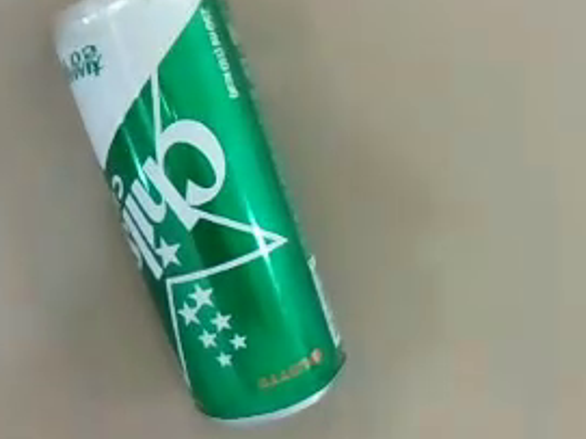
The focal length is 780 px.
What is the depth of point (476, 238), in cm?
28.2
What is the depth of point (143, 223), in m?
0.221
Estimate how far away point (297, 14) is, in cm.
24.7
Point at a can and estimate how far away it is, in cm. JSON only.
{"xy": [148, 50], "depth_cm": 20.1}
